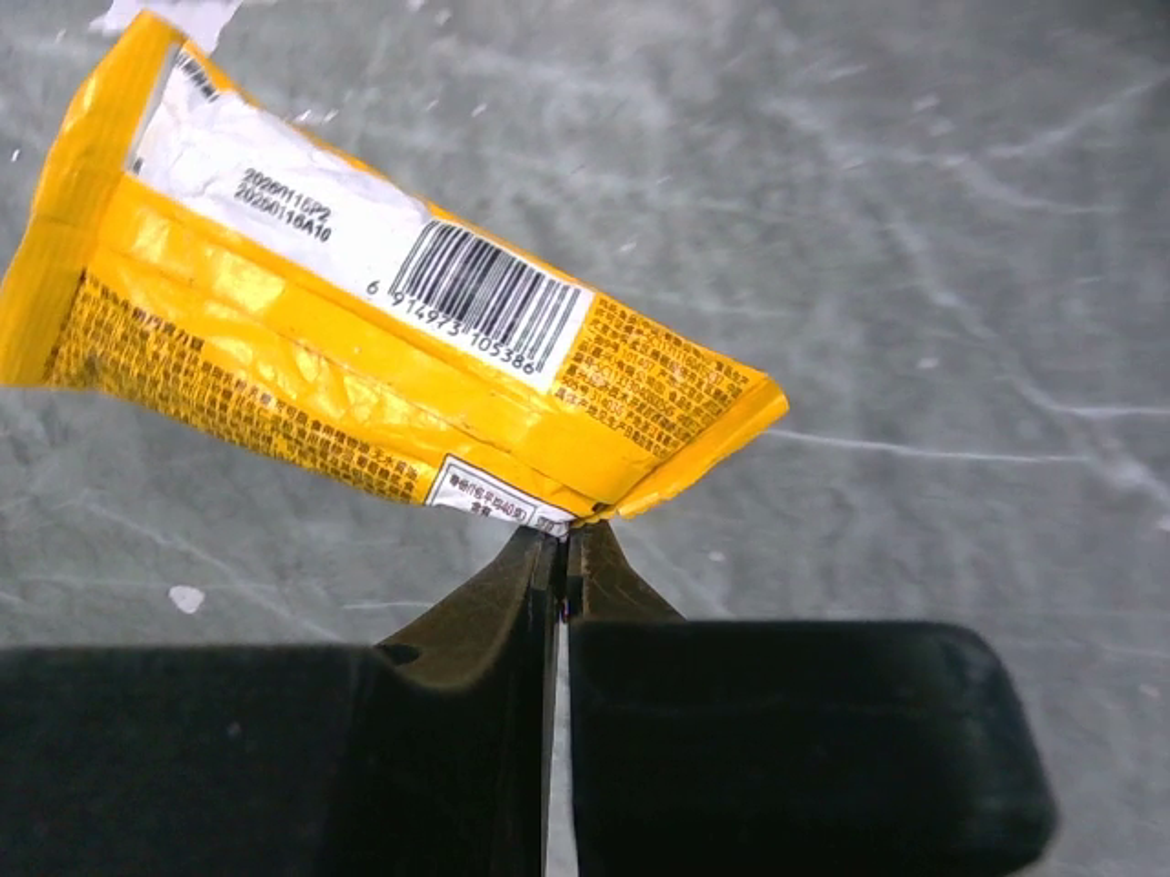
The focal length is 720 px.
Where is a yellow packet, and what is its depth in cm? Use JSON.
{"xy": [216, 269], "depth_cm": 11.3}
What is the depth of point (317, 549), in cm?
23.9
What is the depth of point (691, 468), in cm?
12.5
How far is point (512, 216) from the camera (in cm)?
23.4
